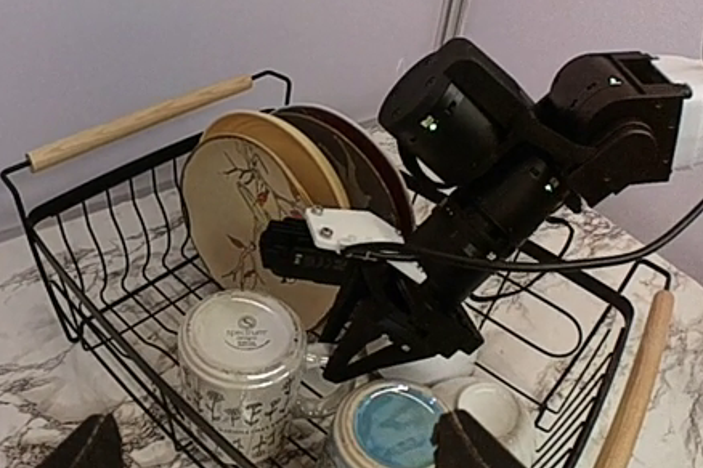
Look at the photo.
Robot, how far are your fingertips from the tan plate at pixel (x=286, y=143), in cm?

approx. 35.9 cm

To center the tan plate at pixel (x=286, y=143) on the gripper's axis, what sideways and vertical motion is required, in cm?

0.8 cm to the right, 8.0 cm down

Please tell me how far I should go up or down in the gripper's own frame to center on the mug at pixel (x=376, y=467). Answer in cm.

18.7 cm down

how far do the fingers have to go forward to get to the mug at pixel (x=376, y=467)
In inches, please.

approx. 4.6 in

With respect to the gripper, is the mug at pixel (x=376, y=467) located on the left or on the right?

right

